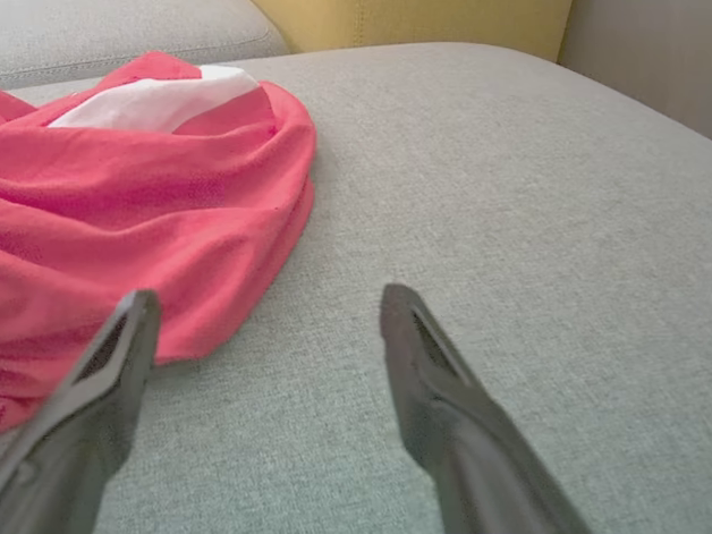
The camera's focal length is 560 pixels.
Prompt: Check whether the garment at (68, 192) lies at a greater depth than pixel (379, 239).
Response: No.

